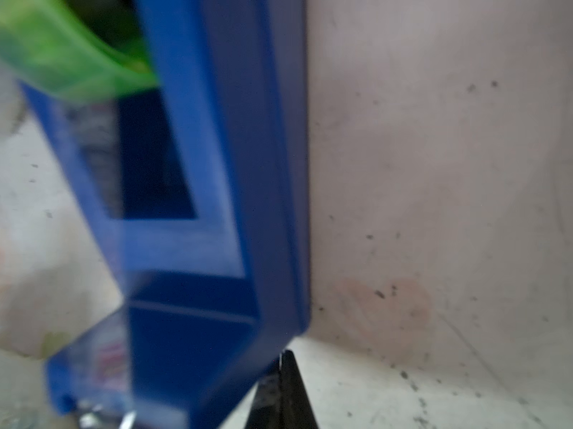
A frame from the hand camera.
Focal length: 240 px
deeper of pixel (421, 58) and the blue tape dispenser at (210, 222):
pixel (421, 58)
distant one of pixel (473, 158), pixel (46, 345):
pixel (46, 345)
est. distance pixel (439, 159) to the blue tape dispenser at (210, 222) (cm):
7.9
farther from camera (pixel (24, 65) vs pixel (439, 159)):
pixel (439, 159)
